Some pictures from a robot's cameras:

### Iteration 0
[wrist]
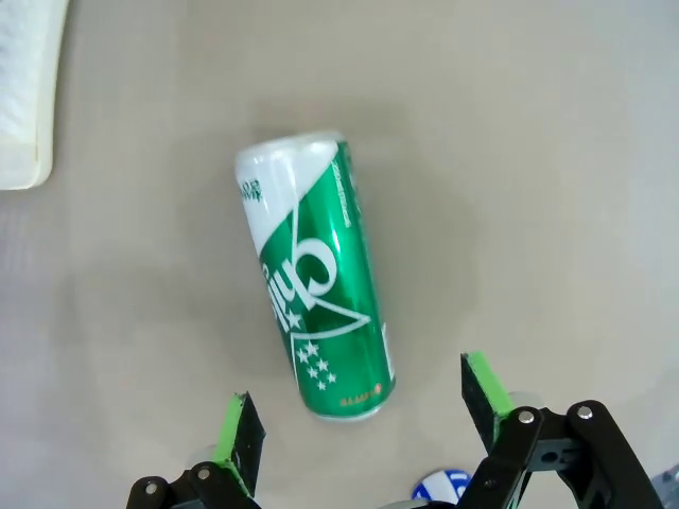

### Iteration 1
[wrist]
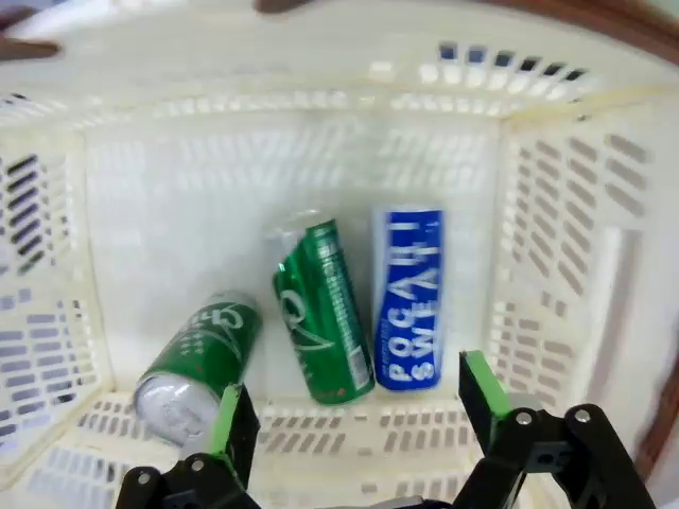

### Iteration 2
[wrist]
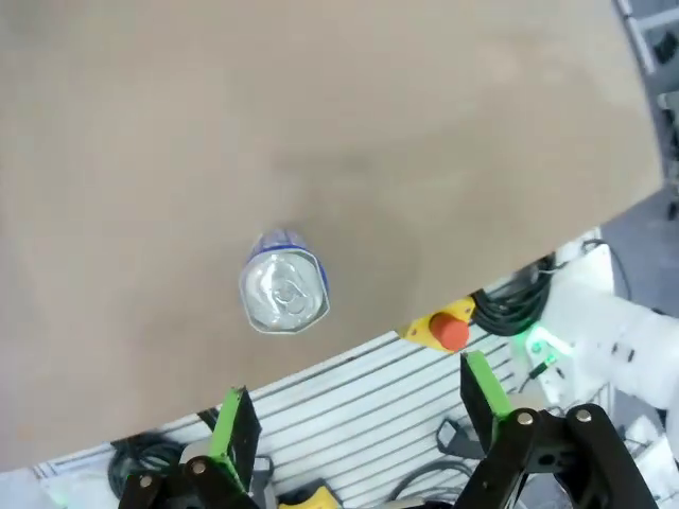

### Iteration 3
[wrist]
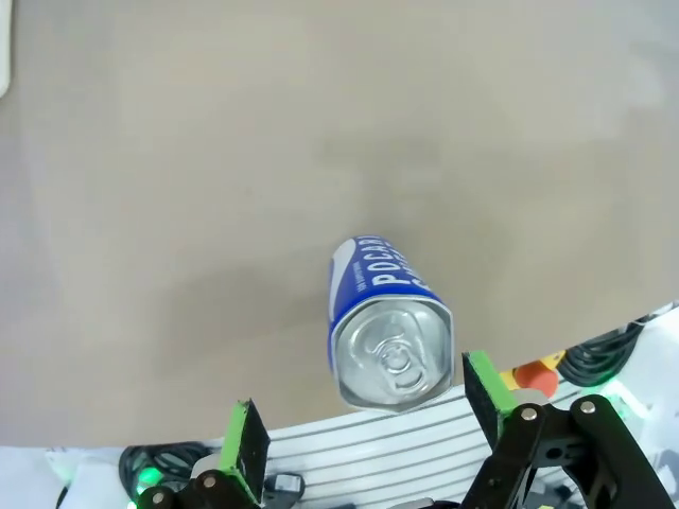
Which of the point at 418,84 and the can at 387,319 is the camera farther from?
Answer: the point at 418,84
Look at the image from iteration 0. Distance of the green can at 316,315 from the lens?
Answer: 6.4 inches, roughly.
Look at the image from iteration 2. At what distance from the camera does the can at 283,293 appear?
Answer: I'd say 8.8 inches.
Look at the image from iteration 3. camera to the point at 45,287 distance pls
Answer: 9.5 inches.
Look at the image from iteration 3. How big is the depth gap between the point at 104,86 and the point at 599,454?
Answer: That's about 5.8 inches.
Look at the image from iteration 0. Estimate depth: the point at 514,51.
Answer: 7.3 inches.
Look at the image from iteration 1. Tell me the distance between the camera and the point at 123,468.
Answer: I'd say 8.3 inches.
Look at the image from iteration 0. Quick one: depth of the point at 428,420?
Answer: It's roughly 9.6 inches from the lens.
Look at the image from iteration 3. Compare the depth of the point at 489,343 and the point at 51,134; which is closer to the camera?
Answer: The point at 51,134, it seems.
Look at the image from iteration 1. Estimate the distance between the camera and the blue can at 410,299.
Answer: It's roughly 8.7 inches from the lens.
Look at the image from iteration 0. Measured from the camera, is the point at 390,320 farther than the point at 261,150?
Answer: Yes.
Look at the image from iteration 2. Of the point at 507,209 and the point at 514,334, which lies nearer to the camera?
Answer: Looks like the point at 507,209.
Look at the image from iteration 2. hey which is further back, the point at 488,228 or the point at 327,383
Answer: The point at 327,383, it's more distant.
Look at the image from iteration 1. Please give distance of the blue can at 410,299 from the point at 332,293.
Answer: Close to 1.8 inches.
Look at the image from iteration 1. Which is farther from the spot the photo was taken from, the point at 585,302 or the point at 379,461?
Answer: The point at 379,461 is deeper.
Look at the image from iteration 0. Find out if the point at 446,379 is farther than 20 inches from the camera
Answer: No.
